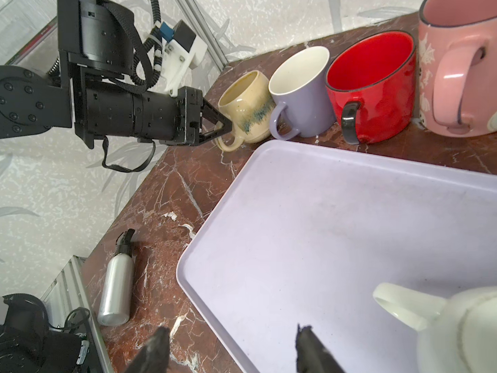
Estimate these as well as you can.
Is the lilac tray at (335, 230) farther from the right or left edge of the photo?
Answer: Left
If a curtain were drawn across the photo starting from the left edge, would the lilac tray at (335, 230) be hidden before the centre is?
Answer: No
